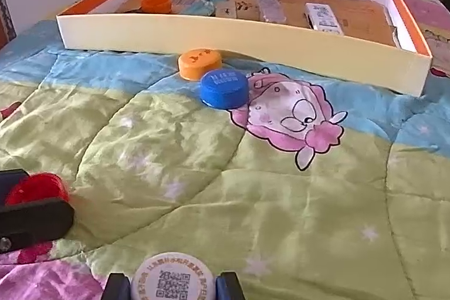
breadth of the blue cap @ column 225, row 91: 2.9 centimetres
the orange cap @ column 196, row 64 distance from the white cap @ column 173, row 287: 16.3 centimetres
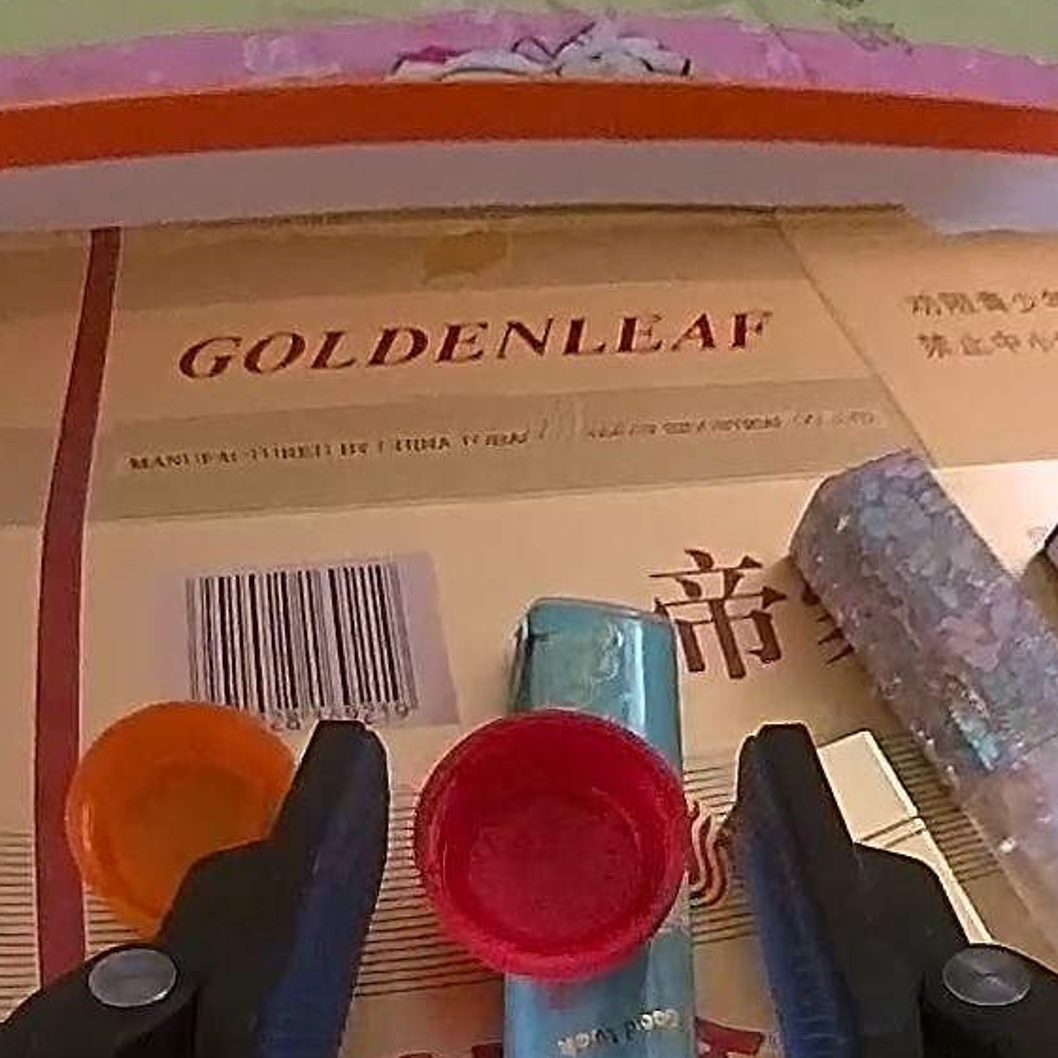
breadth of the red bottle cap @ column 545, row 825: 3.0 centimetres
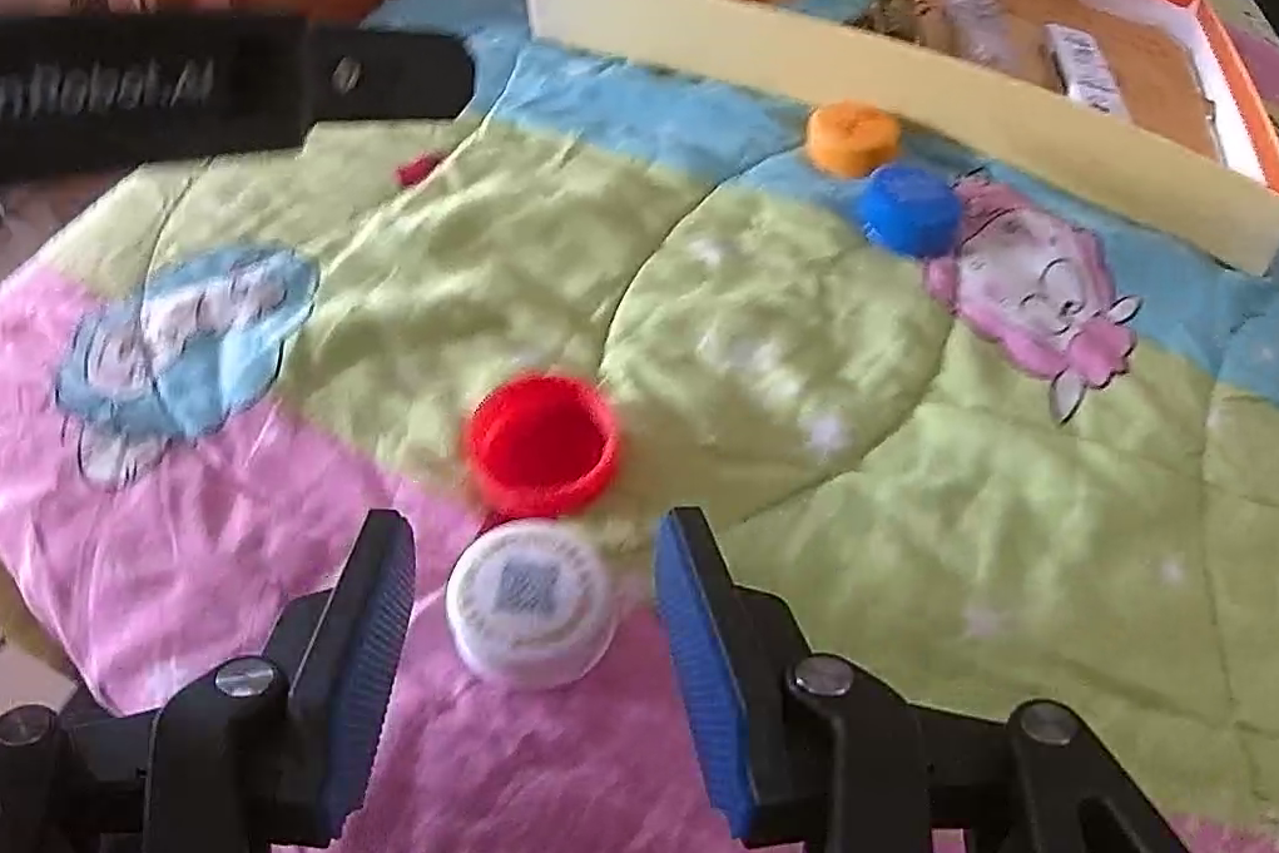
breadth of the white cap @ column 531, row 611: 2.9 centimetres
